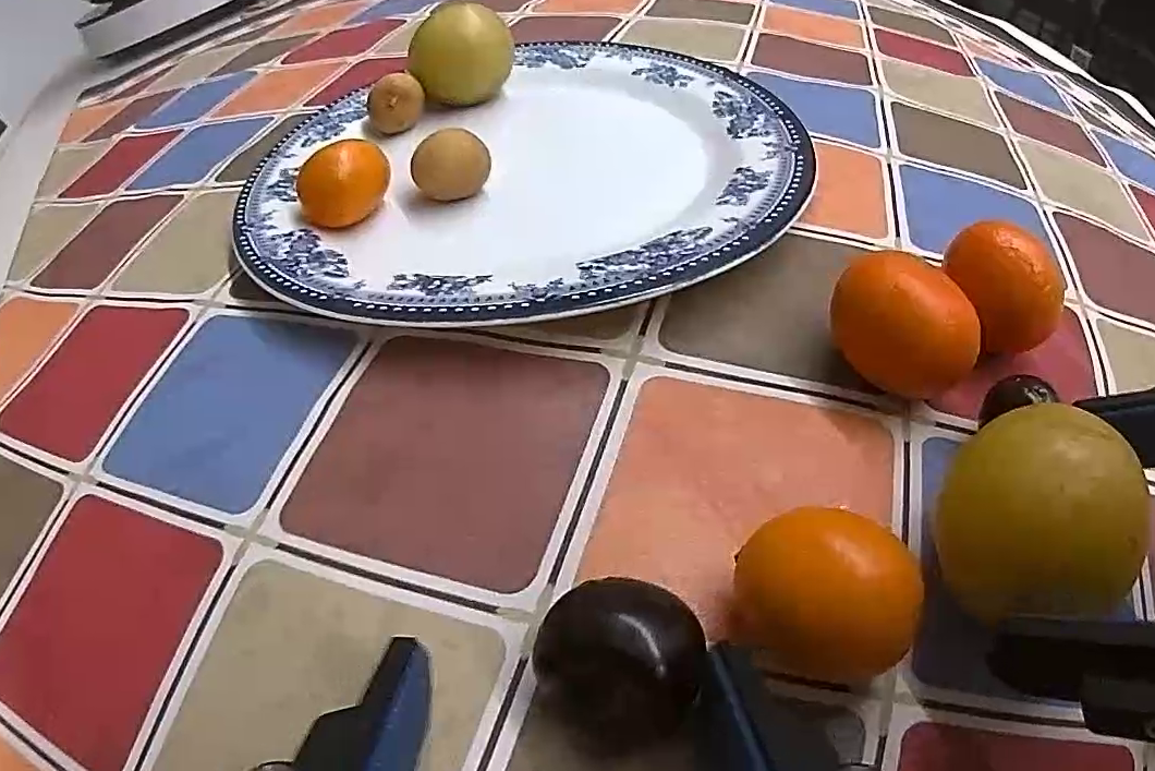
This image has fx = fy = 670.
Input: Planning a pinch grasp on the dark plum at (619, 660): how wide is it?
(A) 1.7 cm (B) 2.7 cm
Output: B
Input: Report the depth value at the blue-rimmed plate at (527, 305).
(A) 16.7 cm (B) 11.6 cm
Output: A
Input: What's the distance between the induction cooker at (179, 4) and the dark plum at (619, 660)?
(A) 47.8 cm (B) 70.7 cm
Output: B
